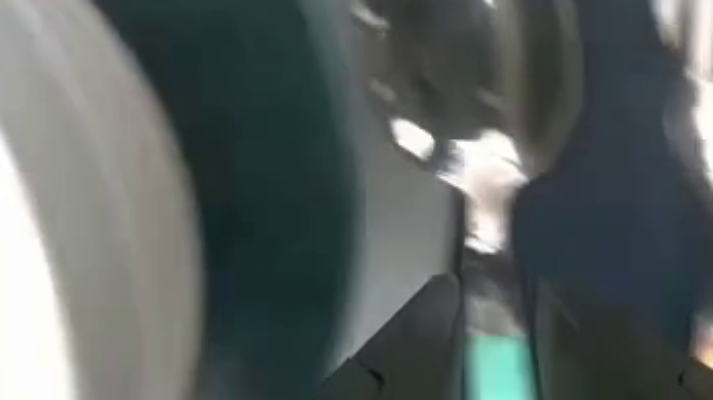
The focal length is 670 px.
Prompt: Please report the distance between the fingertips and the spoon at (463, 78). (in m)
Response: 0.038 m

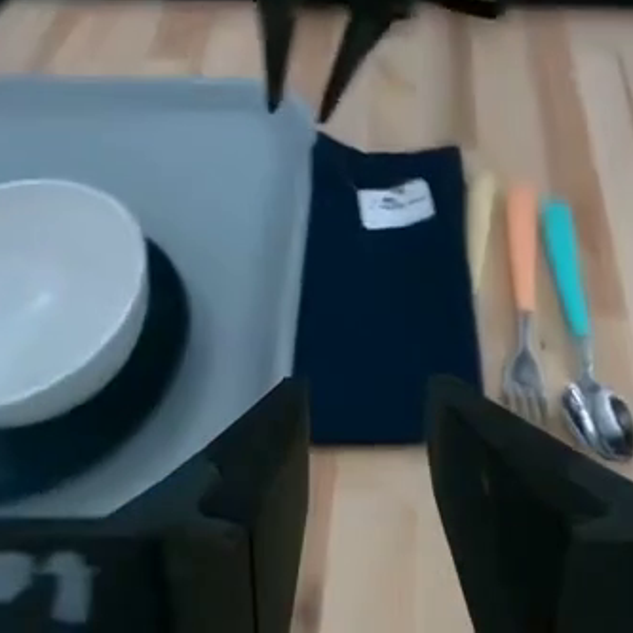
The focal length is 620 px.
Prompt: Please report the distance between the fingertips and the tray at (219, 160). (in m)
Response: 0.409 m

